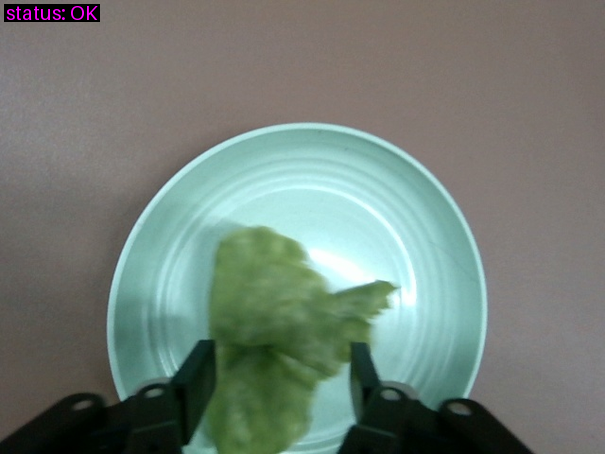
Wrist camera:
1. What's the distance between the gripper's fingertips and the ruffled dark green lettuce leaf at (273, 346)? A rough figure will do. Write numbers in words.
Two centimetres
